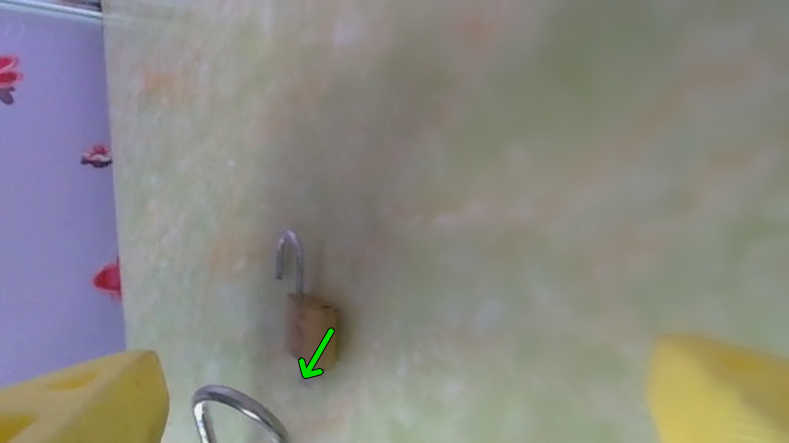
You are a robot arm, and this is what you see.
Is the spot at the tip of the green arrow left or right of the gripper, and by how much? 0.064 metres left
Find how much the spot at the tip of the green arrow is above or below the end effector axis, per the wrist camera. 0.239 metres down
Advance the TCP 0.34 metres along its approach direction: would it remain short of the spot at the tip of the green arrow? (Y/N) N
